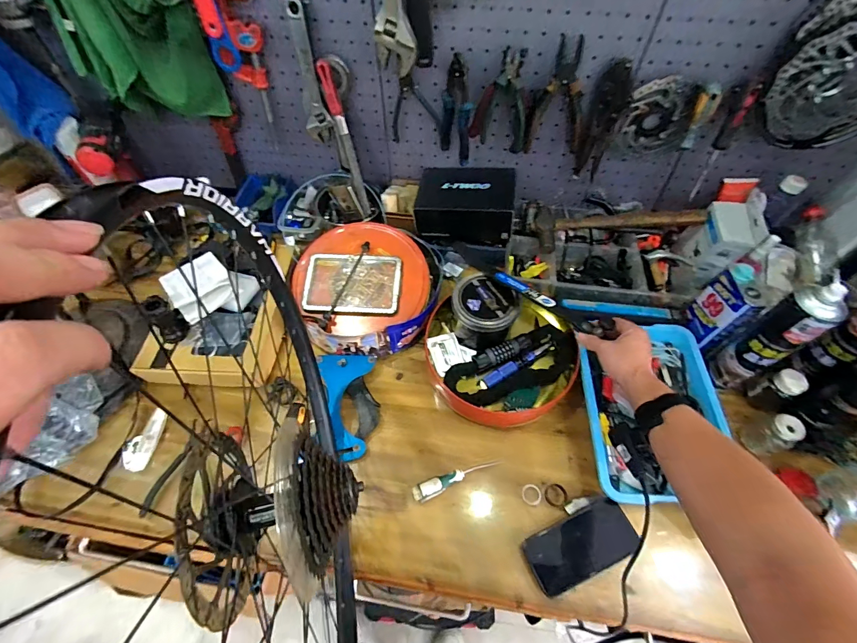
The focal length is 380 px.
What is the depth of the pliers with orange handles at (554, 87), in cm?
67.9
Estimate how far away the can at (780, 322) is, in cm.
60.1
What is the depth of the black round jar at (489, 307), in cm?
73.8
